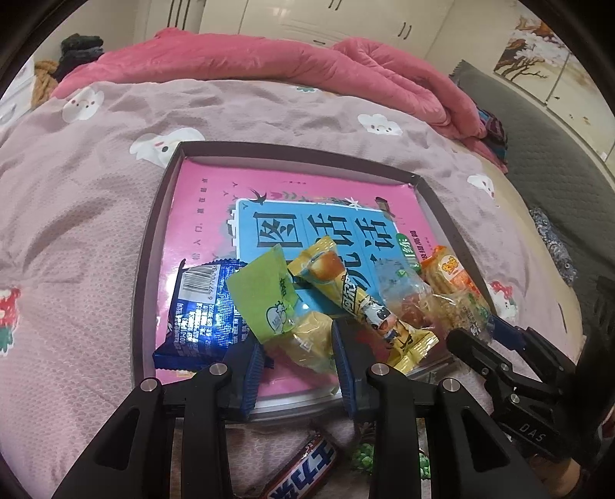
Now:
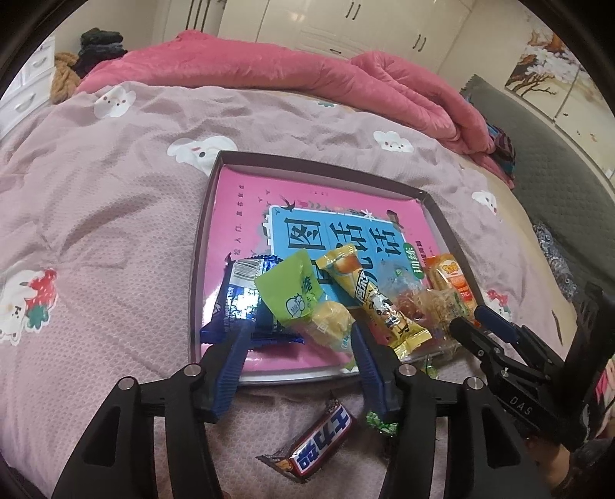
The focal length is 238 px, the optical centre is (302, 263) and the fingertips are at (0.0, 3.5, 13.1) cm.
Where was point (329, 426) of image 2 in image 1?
[310, 463]
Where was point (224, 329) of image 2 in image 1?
[178, 353]
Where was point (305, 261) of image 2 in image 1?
[281, 261]
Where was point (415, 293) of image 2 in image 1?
[422, 297]
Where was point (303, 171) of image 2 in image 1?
[277, 158]
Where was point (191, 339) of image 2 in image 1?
[136, 367]
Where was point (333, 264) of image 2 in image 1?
[309, 269]
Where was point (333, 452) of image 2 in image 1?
[316, 490]
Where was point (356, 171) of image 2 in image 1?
[339, 155]
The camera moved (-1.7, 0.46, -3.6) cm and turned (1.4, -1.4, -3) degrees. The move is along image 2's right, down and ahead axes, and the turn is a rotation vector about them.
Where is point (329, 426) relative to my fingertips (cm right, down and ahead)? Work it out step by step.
Match in image 1: (310, 463)
Lens distortion: too large to triangulate
Depth by eye ≈ 13.1 cm
Right of the camera ≈ 1.8 cm
Down from the camera ≈ 10.9 cm
Offset = (right, down, depth) − fingertips = (1.8, 10.9, 13.1) − (0.0, 3.5, 13.1) = (1.8, 7.4, 0.0) cm
If I closed now, would that point be between the fingertips? no
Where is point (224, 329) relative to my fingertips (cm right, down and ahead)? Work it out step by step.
Match in image 1: (178, 353)
Lens distortion: too large to triangulate
Depth by eye ≈ 14.7 cm
Right of the camera ≈ -5.2 cm
Down from the camera ≈ 4.4 cm
Offset = (right, down, depth) − fingertips = (-5.2, 4.4, 14.7) − (0.0, 3.5, 13.1) = (-5.2, 0.9, 1.6) cm
If I closed now, would that point be between the fingertips? no
